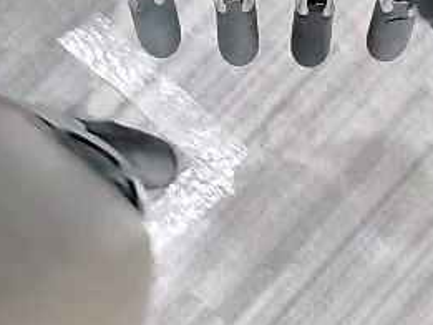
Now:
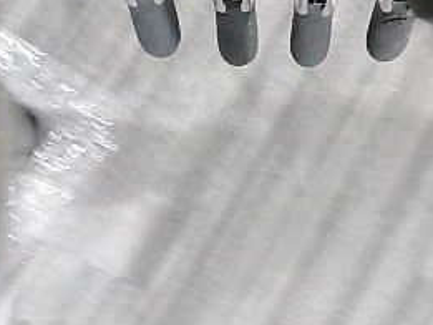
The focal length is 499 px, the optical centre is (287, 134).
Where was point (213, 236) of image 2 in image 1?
[301, 289]
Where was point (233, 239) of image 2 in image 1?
[319, 296]
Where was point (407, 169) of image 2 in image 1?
out of view
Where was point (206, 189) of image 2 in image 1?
[304, 244]
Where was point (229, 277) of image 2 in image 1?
out of view
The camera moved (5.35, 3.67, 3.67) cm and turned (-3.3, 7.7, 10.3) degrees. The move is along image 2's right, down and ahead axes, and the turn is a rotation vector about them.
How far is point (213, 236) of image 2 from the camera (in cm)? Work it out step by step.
Match in image 1: (301, 289)
Lens distortion: small
With the camera's turn undone = (301, 289) rotated by (3.3, -7.7, -10.3) degrees = (259, 259)
Shift in x = 259 - 213 = 46 px
Pixels from centre = 259 - 287 = -28 px
Depth = (focal length × move right - pixels from centre × move ahead) / shift = (499 × 5.35 - (-28) × 3.67) / 46 = (2669.65 - (-102.76)) / 46 = 2772.41 / 46 = 60.3 cm
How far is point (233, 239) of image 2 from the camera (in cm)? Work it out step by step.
Match in image 1: (319, 296)
Lens distortion: small
With the camera's turn undone = (319, 296) rotated by (3.3, -7.7, -10.3) degrees = (278, 262)
Shift in x = 278 - 233 = 45 px
Pixels from centre = 278 - 287 = -9 px
Depth = (focal length × move right - pixels from centre × move ahead) / shift = (499 × 5.35 - (-9) × 3.67) / 45 = (2669.65 - (-33.03)) / 45 = 2702.68 / 45 = 60.1 cm
